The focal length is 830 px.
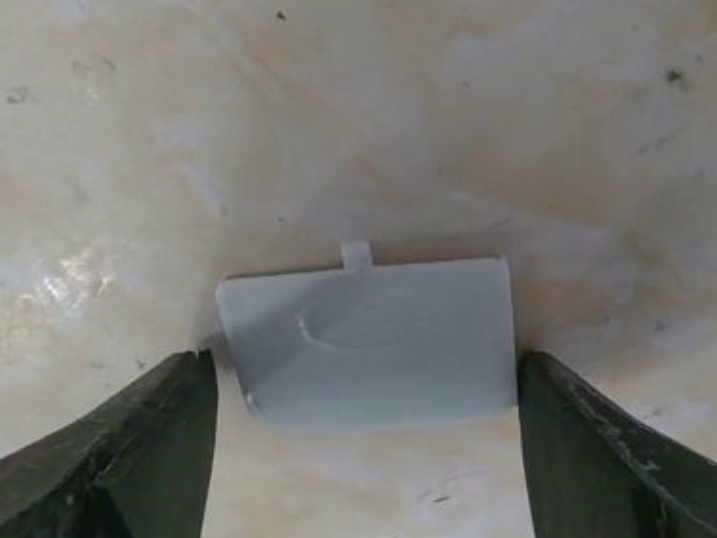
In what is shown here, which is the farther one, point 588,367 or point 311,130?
point 588,367

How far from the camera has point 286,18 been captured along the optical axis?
4.45 inches

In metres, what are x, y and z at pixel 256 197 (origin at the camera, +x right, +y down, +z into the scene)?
(-0.016, -0.011, 0.131)

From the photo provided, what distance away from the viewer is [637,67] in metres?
0.11

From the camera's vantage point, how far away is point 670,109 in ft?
0.38

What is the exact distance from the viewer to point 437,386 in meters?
0.15

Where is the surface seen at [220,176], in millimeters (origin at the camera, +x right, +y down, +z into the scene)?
(-22, -14, 130)

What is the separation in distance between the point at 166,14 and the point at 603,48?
0.06m

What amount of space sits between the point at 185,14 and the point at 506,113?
47 mm

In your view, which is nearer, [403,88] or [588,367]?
[403,88]

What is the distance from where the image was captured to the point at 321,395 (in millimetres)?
155

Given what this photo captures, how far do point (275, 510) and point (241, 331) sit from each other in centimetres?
5.3

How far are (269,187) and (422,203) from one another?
2.4 cm

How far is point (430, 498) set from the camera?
0.574 ft

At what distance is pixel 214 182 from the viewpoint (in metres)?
0.13

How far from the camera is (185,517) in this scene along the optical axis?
0.13 meters

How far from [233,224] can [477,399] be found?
5.5 centimetres

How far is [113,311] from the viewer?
149mm

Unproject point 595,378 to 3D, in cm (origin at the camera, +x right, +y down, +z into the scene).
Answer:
(4.4, 2.0, 15.0)

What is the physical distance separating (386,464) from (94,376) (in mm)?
60

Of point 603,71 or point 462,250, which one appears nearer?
point 603,71
